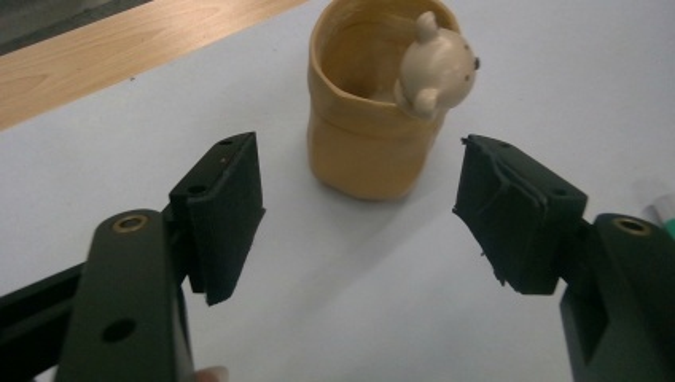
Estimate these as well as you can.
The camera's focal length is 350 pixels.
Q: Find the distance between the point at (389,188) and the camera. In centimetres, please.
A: 18.6
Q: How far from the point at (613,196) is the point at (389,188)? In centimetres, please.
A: 13.9
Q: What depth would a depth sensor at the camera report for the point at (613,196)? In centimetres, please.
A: 20.5
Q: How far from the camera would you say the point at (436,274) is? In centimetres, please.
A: 18.3
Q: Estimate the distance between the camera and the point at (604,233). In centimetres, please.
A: 7.0
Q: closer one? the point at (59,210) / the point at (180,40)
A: point at (59,210)
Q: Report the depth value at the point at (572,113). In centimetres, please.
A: 23.1
